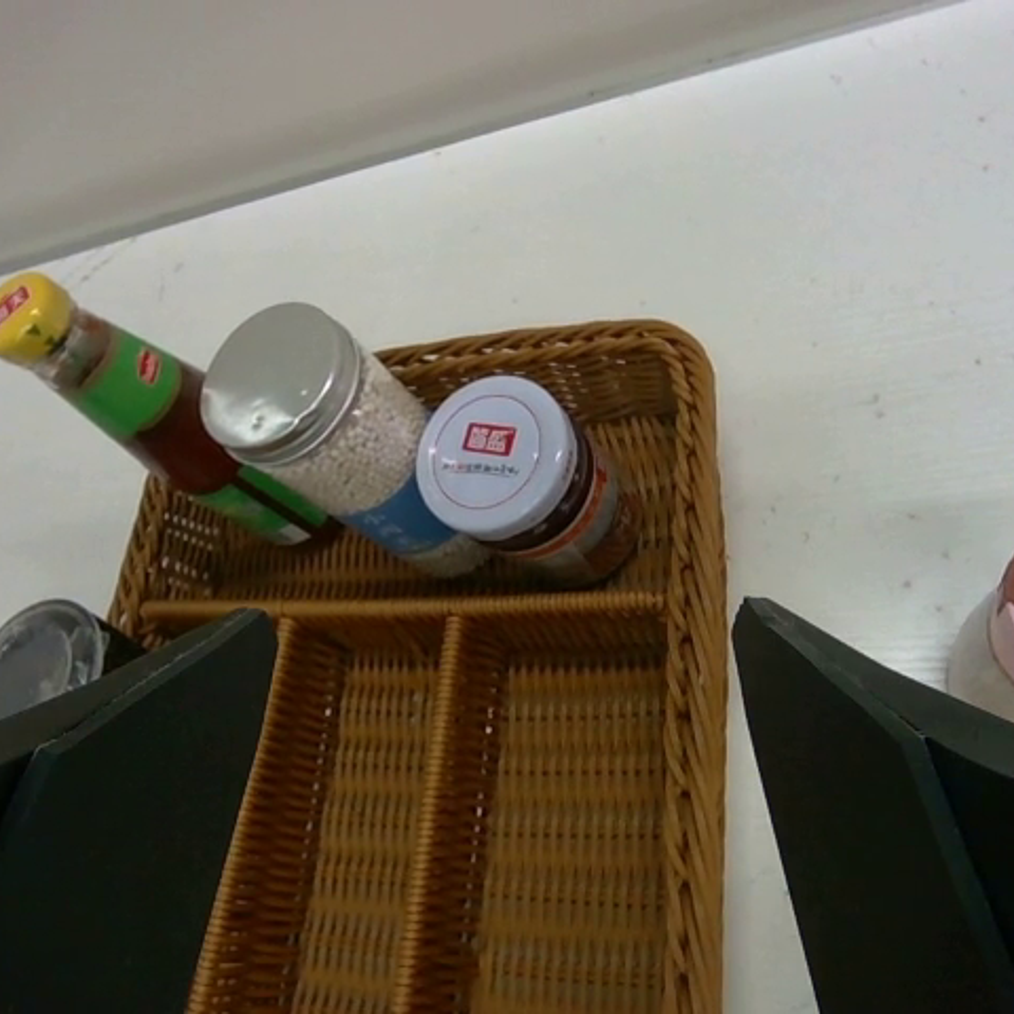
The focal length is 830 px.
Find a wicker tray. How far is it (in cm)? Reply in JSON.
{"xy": [480, 829], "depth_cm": 34.1}
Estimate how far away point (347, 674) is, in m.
0.402
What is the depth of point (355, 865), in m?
0.360
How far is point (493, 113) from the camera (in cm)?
55.1
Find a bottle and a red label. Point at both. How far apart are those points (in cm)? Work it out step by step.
Bottle: pixel (138, 391), depth ≈ 32.3 cm
Red label: pixel (486, 438), depth ≈ 30.7 cm
Gap across the image ≈ 13.9 cm
Depth gap = 32.3 - 30.7 = 1.6 cm
Total distance = sqrt(gap across the image^2 + depth gap^2) = sqrt(13.9^2 + 1.6^2) = 14.0 cm
